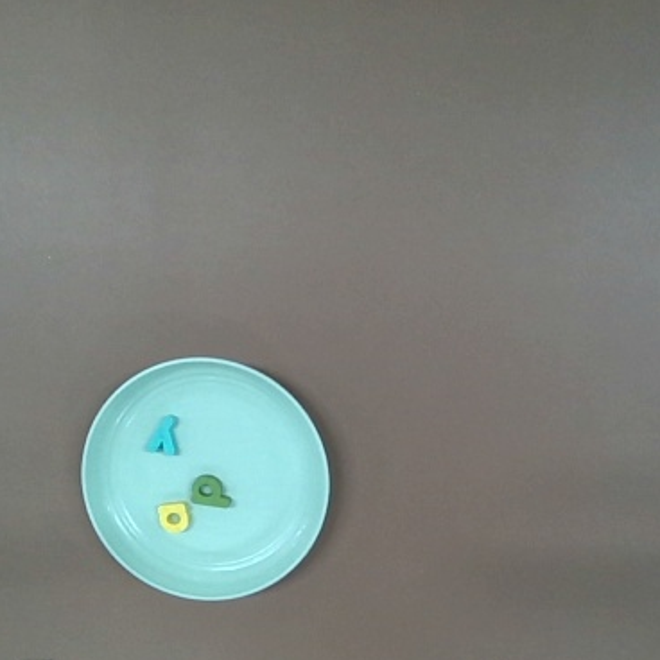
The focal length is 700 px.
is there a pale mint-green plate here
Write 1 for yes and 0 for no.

1

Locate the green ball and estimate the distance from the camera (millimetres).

I can't answer that: there isn't a green ball in the photo.

